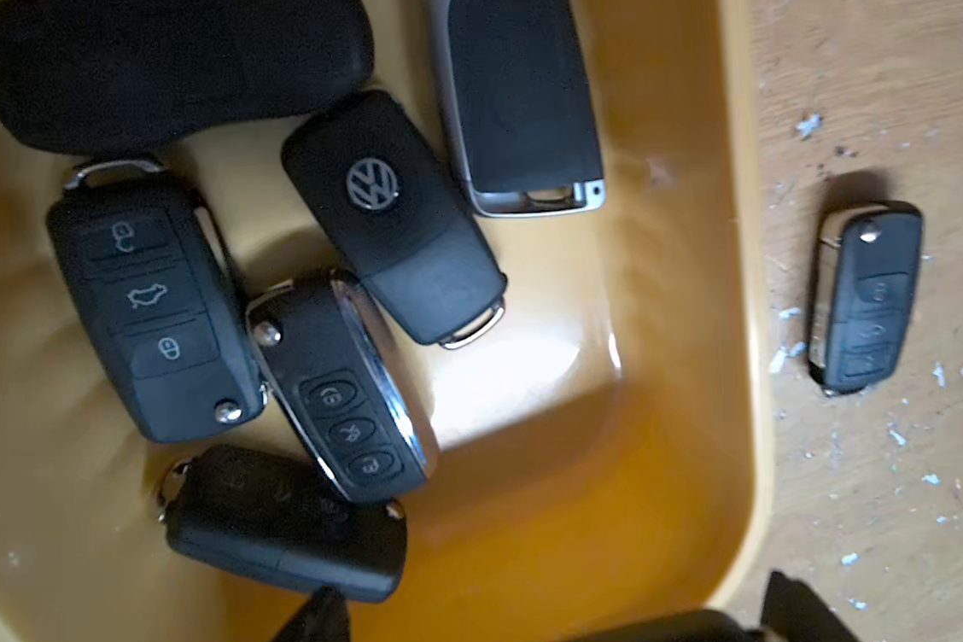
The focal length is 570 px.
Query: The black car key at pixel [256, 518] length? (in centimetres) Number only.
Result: 6.9
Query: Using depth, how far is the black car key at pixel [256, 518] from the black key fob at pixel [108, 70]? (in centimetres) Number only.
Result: 11.1
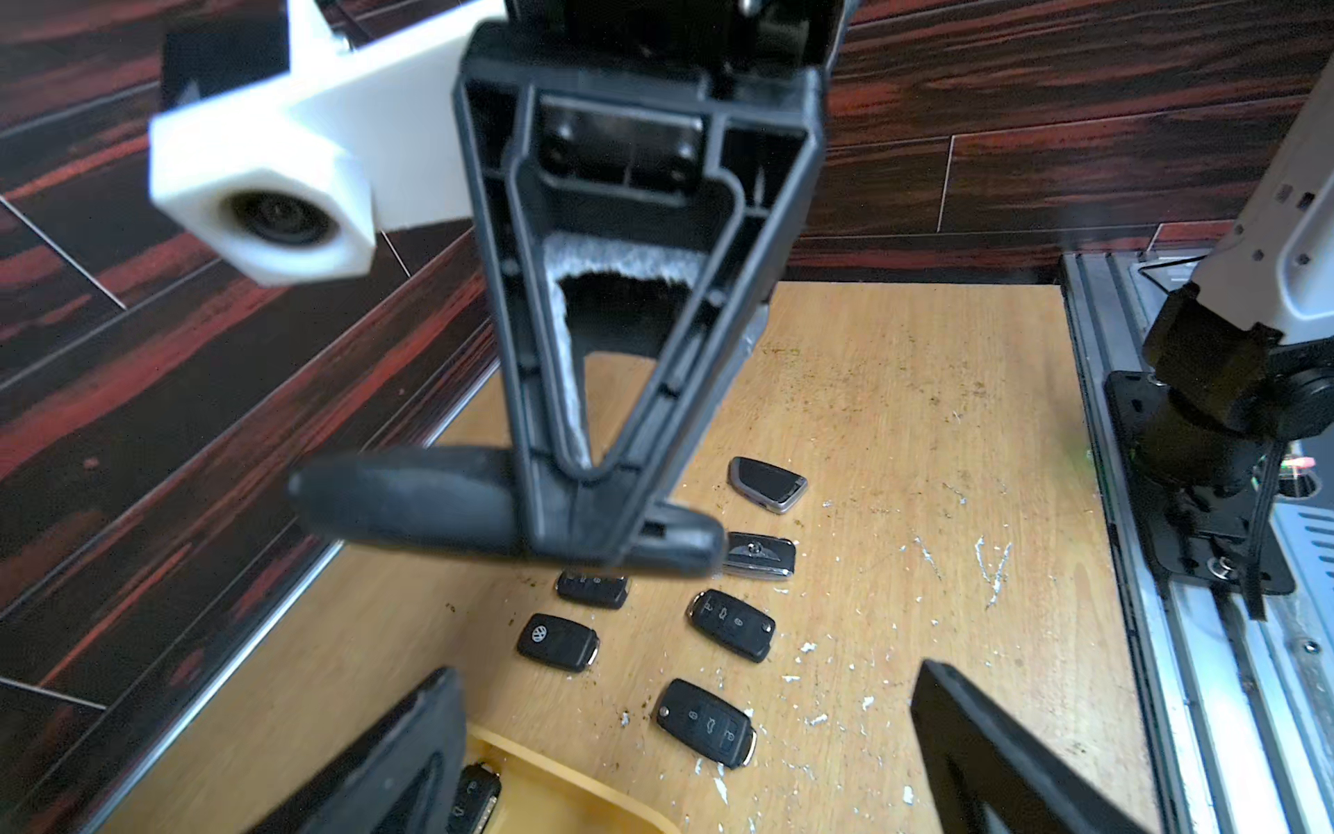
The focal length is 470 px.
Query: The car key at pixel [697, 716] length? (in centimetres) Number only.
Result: 7.0
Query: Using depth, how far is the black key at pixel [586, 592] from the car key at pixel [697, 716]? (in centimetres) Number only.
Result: 13.3
